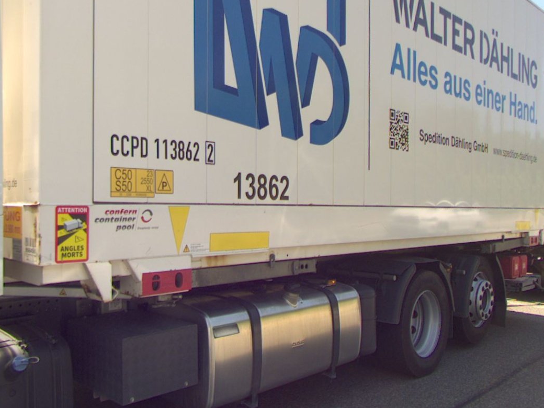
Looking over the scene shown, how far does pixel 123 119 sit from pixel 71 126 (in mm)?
271

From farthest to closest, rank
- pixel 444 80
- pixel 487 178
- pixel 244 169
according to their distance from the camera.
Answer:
pixel 487 178, pixel 444 80, pixel 244 169

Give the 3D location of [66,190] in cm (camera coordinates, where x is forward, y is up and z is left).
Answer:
(229, 6, 95)

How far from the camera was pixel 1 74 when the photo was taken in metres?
2.07

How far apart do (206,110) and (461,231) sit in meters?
3.43

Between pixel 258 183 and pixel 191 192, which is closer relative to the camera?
pixel 191 192

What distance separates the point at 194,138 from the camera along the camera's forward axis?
2836mm

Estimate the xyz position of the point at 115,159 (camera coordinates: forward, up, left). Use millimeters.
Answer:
(2413, 204, 752)

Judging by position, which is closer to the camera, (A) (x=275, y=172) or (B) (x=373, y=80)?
(A) (x=275, y=172)

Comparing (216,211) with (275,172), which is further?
(275,172)

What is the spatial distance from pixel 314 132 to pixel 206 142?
1040mm

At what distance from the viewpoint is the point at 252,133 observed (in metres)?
3.19

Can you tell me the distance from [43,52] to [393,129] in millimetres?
2985

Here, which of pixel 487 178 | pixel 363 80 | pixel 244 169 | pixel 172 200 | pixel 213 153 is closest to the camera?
pixel 172 200

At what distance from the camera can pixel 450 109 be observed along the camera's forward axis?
5.20 metres

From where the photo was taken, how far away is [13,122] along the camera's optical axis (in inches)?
82.4

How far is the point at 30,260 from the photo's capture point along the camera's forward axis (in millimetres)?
2877

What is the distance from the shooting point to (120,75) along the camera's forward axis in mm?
2484

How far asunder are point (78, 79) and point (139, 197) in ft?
2.05

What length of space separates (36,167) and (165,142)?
0.71m

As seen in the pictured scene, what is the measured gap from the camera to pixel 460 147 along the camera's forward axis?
5.36 meters

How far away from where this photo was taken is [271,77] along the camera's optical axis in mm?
3295

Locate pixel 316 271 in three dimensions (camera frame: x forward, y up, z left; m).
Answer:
(5.10, -0.62, -0.41)
